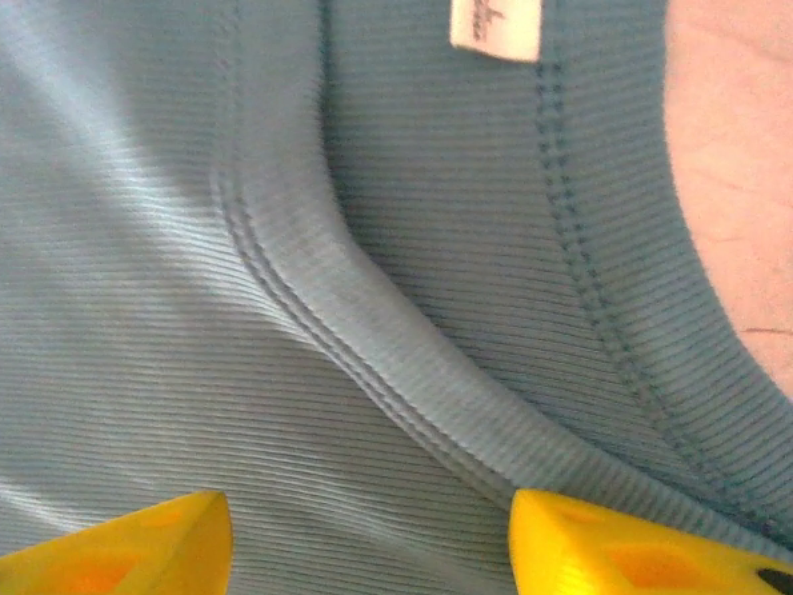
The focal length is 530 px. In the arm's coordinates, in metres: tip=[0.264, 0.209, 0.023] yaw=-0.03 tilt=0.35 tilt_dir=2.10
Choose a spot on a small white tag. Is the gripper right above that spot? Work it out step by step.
Small white tag: pixel (501, 30)
Where the gripper would land: (378, 491)
Gap right in the image ≈ 0.021 m
Gap up in the image ≈ 0.082 m
Image right, in the arm's axes = (cos(yaw), sin(yaw)) = (cos(-0.03), sin(-0.03)) = (1.000, -0.030)
Image up, in the arm's axes = (-sin(yaw), cos(yaw)) = (0.030, 1.000)
Move = gap right × image right + gap up × image up = 0.021 × (1.000, -0.030) + 0.082 × (0.030, 1.000) = (0.023, 0.081) m
Target = tip + move = (0.264, 0.209) + (0.023, 0.081) = (0.287, 0.290) m
Length of the move = √(0.023² + 0.081²) = 0.084 m
Lined up (within 0.02 m)? 0.084 ≥ 0.02, so no
